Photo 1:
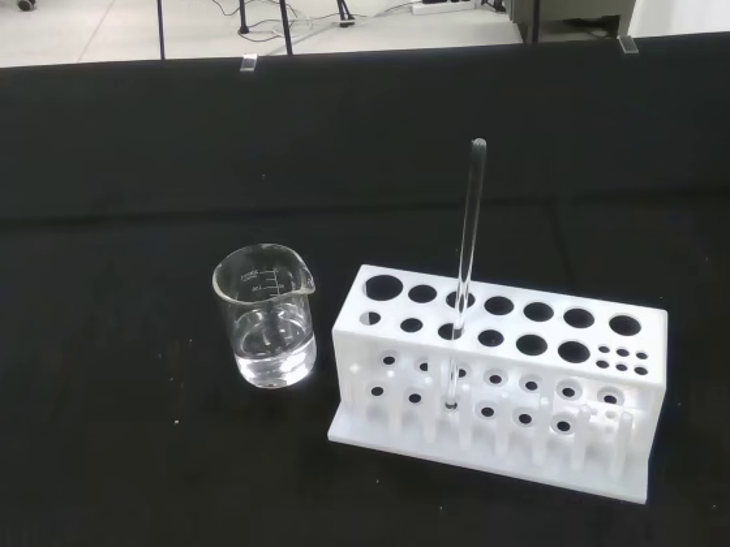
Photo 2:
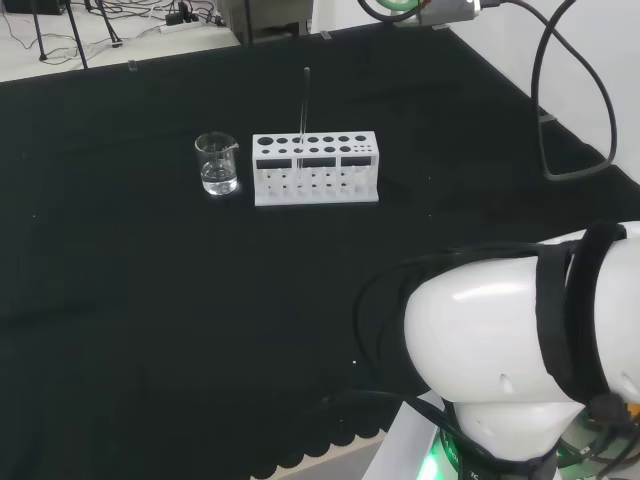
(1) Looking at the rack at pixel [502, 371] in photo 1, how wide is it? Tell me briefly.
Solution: To fit around the rack at pixel [502, 371] in photo 1, the fingers should spread 13.2 centimeters.
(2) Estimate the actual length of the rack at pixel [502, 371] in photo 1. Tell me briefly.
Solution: The longest measurement of the rack at pixel [502, 371] in photo 1 is around 22.7 centimeters.
